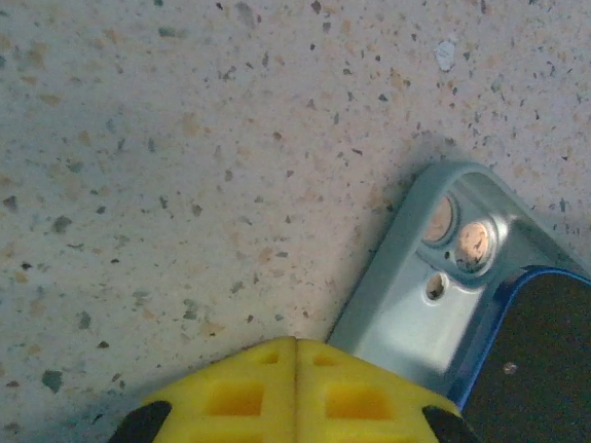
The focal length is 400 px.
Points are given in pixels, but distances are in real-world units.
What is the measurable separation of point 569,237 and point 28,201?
163mm

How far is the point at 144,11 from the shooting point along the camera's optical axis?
0.072 metres

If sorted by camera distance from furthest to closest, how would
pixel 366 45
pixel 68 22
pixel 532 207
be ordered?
pixel 532 207
pixel 366 45
pixel 68 22

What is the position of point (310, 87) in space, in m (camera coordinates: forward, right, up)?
(0.089, 0.003, 0.030)

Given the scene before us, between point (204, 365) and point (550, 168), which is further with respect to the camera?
point (550, 168)

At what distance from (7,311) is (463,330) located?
114 mm

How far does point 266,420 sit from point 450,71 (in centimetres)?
9.6

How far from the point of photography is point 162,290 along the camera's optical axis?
80 mm

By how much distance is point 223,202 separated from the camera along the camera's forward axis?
83 mm

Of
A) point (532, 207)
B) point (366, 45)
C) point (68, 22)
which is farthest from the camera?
point (532, 207)

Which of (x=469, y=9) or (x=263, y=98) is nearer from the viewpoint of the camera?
(x=263, y=98)

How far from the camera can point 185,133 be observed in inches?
3.06

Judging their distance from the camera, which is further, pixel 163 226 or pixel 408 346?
pixel 408 346

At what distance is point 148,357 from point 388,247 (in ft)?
0.199

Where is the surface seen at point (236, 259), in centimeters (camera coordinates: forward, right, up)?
(8.6, -1.3, -0.8)

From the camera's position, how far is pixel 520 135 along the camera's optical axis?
0.124m

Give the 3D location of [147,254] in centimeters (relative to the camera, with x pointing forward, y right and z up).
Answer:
(7.7, -2.9, -0.6)

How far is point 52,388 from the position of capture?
0.239 feet

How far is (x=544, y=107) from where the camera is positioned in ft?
0.417

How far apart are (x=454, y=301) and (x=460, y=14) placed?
7.9cm

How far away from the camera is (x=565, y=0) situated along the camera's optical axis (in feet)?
0.412

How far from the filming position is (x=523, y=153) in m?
0.125

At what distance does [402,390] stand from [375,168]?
0.172 feet
